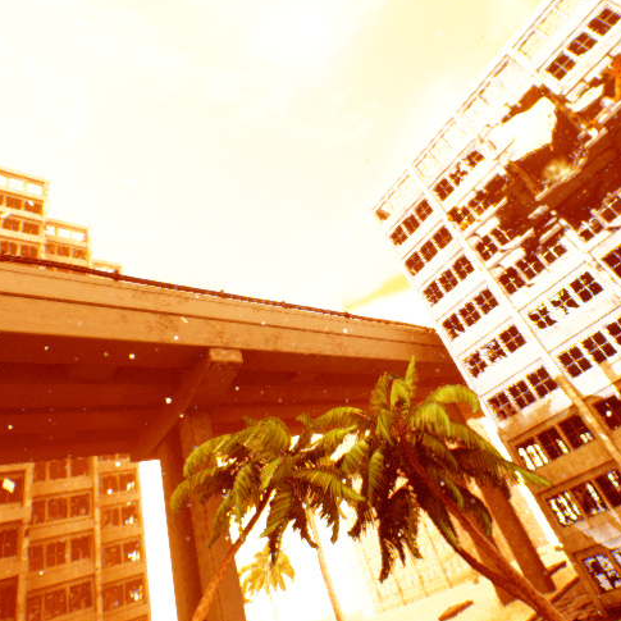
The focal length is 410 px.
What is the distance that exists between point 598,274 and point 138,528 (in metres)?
41.5

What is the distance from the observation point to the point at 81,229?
49929 millimetres

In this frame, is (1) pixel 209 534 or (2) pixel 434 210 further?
(2) pixel 434 210

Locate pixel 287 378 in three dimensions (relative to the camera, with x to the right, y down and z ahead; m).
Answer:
(-1.37, 4.30, 26.48)

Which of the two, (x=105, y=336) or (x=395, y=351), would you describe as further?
(x=395, y=351)

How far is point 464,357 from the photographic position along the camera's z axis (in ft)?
87.3

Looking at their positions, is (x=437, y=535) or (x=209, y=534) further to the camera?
(x=437, y=535)

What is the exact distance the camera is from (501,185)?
31.5 meters

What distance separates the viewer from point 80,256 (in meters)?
49.6

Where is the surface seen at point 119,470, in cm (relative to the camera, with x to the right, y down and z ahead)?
(-1792, 1514, 4083)

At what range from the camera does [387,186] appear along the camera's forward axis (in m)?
33.9

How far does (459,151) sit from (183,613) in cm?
3146

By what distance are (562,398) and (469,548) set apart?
49452 mm

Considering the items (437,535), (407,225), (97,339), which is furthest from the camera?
(437,535)

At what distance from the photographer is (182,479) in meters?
22.1

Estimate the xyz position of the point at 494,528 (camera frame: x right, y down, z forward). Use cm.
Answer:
(3007, 3523, 6502)

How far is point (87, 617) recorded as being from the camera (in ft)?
95.7

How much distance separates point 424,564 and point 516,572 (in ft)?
198

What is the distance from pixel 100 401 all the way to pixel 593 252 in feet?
87.8

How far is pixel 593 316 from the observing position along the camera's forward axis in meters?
20.8

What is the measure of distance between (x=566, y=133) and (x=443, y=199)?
10689 mm

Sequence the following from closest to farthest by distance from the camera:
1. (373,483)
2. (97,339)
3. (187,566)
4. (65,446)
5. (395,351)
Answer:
(373,483) → (97,339) → (187,566) → (65,446) → (395,351)

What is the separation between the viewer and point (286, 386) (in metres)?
26.2
